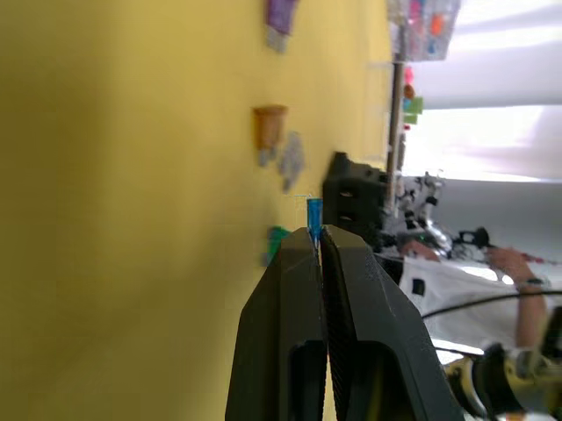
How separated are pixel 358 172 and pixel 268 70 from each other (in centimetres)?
11.4

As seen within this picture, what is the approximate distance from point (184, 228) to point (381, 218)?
6.02 inches

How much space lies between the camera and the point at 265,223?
0.12 meters

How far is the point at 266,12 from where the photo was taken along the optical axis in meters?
0.11

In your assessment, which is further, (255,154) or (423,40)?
(423,40)

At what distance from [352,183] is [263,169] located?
9.7cm

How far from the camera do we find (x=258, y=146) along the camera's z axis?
0.371ft

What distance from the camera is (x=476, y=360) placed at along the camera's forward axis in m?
0.36

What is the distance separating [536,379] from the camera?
31.0 cm

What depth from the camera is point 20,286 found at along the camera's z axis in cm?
4.4

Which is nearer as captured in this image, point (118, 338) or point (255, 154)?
point (118, 338)

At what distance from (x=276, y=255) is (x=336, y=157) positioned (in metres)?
0.15

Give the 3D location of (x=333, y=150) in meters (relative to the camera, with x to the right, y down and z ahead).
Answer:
(0.035, -0.036, 0.221)

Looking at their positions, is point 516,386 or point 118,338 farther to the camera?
point 516,386

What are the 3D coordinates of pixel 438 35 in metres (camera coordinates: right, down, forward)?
(0.283, -0.300, 0.602)

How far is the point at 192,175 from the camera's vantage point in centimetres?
7.9

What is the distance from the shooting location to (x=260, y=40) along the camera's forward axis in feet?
0.35
